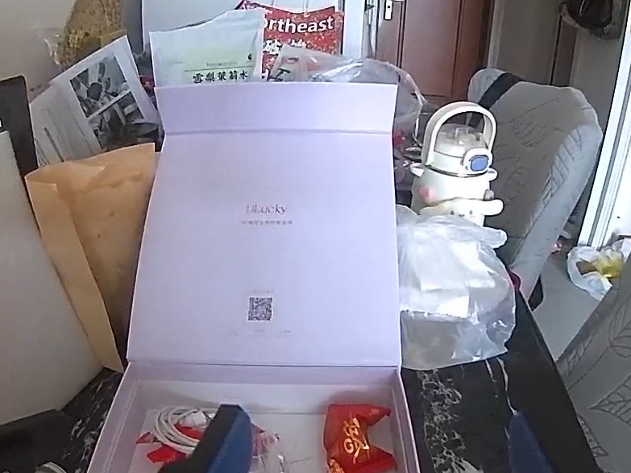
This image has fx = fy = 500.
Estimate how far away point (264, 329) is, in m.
0.382
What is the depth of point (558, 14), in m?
2.657
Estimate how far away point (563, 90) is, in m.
0.745
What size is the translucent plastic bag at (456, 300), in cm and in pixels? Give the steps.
Real size ≈ 13.8 cm
Edges: (454, 217), (459, 363)
Size in the image = √((459 − 454)² + (363 − 217)²) = 146 px
